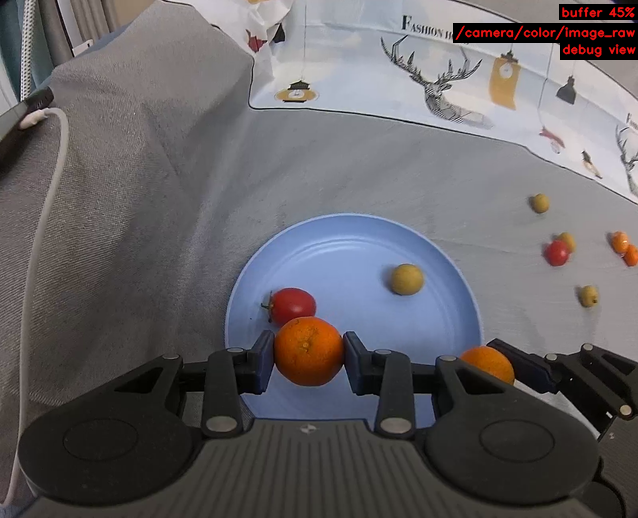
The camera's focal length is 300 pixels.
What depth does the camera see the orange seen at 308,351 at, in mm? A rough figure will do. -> 127
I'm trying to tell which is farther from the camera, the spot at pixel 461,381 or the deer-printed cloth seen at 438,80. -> deer-printed cloth seen at 438,80
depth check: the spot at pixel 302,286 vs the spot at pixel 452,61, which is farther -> spot at pixel 452,61
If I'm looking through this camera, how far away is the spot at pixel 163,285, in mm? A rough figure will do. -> 220
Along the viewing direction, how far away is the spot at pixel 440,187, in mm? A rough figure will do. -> 314
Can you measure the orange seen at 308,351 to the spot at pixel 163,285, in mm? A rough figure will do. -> 153
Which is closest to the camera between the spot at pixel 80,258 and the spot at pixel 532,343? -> spot at pixel 80,258
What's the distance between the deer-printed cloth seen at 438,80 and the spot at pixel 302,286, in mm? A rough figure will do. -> 464
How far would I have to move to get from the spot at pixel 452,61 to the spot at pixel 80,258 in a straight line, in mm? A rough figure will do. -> 593
